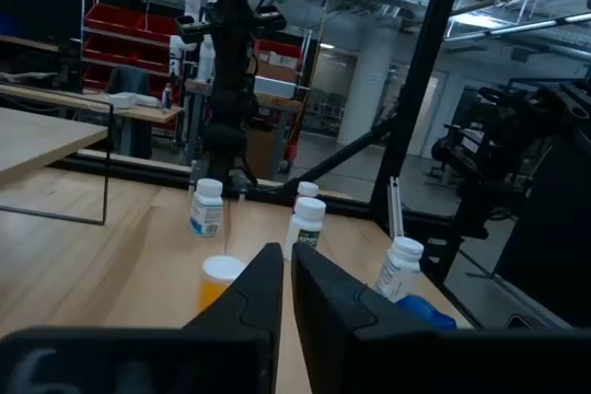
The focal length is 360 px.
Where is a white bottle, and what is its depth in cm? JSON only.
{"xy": [306, 219], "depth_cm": 51.4}
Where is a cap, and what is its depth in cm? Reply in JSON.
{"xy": [306, 187], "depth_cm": 67.9}
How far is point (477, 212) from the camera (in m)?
0.833
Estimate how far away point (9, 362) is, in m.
0.034
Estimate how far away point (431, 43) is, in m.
0.684
